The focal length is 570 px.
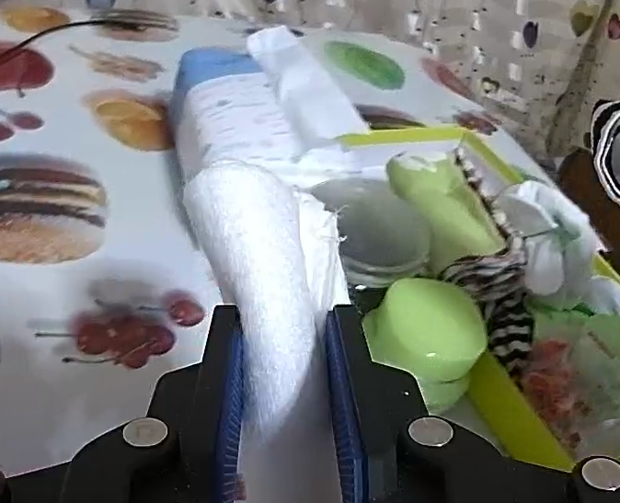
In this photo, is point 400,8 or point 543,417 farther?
point 400,8

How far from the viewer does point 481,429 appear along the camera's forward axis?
27.8 cm

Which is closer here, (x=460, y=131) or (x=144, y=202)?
(x=144, y=202)

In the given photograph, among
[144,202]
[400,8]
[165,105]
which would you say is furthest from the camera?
[400,8]

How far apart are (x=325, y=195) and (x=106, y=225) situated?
0.129 metres

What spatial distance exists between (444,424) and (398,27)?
0.790m

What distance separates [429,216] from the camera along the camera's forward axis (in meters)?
0.307

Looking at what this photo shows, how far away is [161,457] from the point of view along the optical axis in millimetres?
78

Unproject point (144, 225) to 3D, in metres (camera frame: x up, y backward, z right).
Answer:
(0.014, -0.324, -0.097)

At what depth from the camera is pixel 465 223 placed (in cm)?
30.0

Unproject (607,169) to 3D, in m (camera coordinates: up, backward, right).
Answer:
(0.023, -0.160, 0.094)

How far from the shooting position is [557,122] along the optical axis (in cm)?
109.3

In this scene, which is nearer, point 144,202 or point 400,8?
point 144,202

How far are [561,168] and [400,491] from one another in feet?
4.165

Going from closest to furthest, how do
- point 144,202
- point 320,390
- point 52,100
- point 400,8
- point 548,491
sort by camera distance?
point 548,491
point 320,390
point 144,202
point 52,100
point 400,8

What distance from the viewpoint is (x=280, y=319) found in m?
0.113

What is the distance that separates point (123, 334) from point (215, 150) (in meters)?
0.107

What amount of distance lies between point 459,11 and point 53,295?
0.796 metres

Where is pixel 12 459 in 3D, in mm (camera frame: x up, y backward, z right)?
(-91, -203, -122)

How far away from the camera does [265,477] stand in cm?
11.3

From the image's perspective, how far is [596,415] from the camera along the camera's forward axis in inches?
10.48

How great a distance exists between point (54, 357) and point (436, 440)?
216 millimetres

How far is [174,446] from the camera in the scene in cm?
8.0
